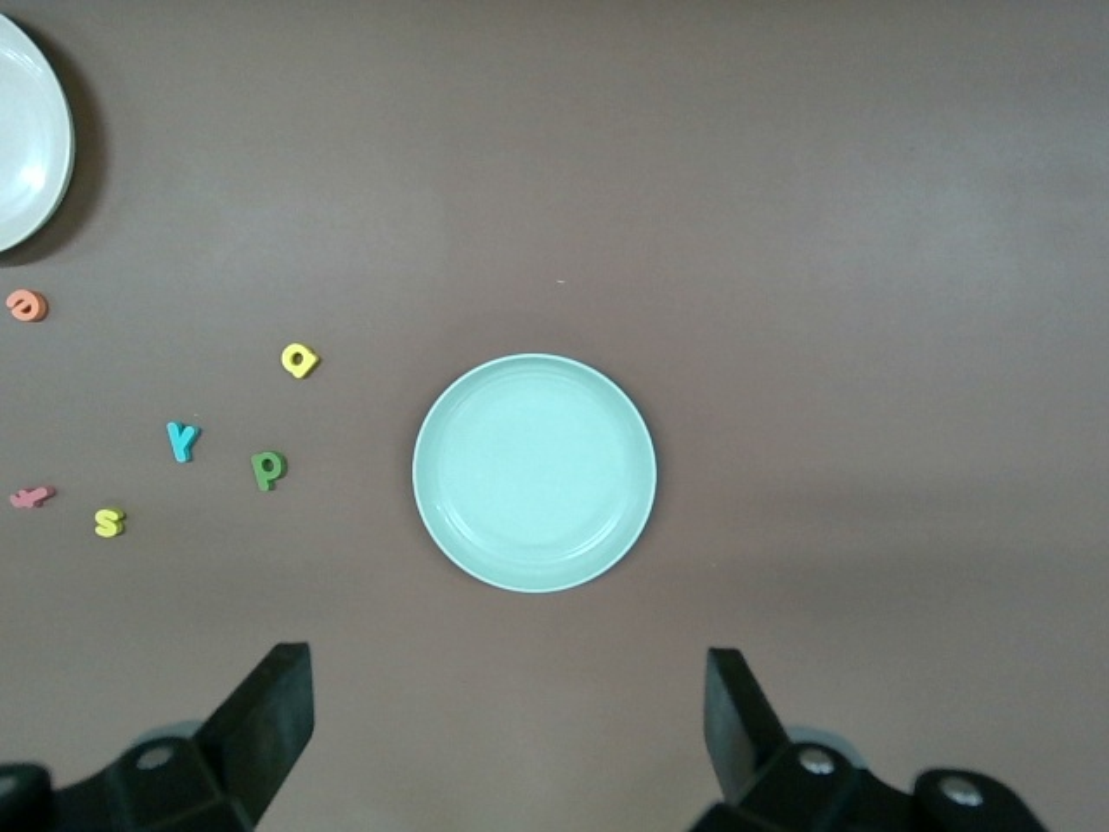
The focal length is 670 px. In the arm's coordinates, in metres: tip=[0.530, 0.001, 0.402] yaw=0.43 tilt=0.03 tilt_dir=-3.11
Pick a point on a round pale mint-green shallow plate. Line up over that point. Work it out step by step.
Round pale mint-green shallow plate: at (532, 463)
Spot straight below the gripper: (555, 440)
Gap right in the picture: about -0.020 m
Gap up in the picture: about -0.019 m
Picture right, in the arm's axes = (cos(yaw), sin(yaw)) = (cos(0.43), sin(0.43)) = (0.909, 0.417)
Picture up, in the arm's axes = (-sin(yaw), cos(yaw)) = (-0.417, 0.909)
Move = gap right * picture right + gap up * picture up = -0.020 * (0.909, 0.417) + (-0.019) * (-0.417, 0.909) = (-0.010, -0.026) m
Target = tip + move = (0.530, 0.001) + (-0.010, -0.026) = (0.520, -0.025) m
Length of the move = sqrt((-0.010)^2 + (-0.026)^2) = 0.028 m
Lined up to begin with (within 0.02 m)? 0.028 >= 0.02, so no
